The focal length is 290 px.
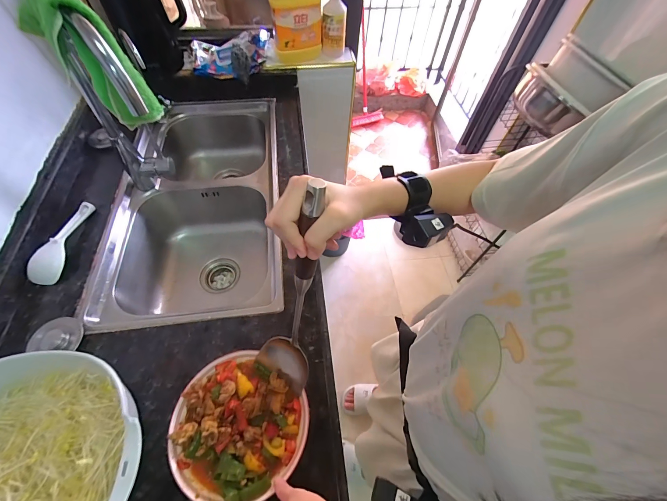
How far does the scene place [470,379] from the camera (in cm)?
24.2

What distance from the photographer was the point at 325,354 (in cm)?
51.9

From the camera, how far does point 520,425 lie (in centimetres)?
18.3

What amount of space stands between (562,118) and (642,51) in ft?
1.358

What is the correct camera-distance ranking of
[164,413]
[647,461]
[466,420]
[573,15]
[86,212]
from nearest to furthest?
[647,461]
[466,420]
[164,413]
[86,212]
[573,15]

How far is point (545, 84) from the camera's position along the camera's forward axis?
91.8cm

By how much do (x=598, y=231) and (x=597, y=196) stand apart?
3.1 centimetres

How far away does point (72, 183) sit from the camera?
710mm

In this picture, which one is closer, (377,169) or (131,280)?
(131,280)

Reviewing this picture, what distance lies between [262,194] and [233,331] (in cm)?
39.3

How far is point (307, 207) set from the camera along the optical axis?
0.263 metres

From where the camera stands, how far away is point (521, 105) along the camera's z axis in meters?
1.003

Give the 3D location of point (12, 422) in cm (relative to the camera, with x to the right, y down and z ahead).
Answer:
(-45.4, 24.4, 40.6)

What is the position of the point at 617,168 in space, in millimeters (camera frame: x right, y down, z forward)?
(206, -59, 208)

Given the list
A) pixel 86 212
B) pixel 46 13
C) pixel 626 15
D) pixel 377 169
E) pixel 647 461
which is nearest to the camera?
pixel 647 461

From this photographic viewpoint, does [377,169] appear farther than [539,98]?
Yes

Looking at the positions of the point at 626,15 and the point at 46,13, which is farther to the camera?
the point at 626,15

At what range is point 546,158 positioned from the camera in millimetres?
279

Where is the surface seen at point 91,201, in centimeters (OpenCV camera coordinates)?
(-58.7, -12.0, 69.5)

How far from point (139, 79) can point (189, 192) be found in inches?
13.51

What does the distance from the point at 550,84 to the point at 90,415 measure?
1389mm

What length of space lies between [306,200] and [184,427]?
0.395 metres

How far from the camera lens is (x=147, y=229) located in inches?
30.27
